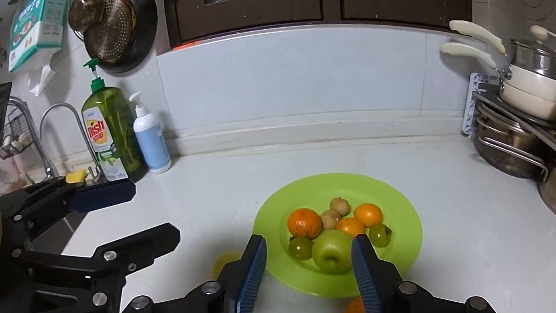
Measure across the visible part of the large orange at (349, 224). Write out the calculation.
Physical size ≈ 3.4 cm
Edges: (339, 220), (364, 231)
Apparent size = √((364 - 339)² + (231 - 220)²) = 27 px
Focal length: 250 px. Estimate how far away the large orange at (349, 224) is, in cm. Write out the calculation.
Distance from the camera = focal length × physical size / apparent size = 250 × 3.4 / 27 = 31.5 cm
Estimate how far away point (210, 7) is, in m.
0.43
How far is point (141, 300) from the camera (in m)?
0.07
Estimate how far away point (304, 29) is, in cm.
42.8
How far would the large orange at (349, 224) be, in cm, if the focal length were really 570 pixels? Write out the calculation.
Distance from the camera = focal length × physical size / apparent size = 570 × 3.4 / 27 = 71.8 cm
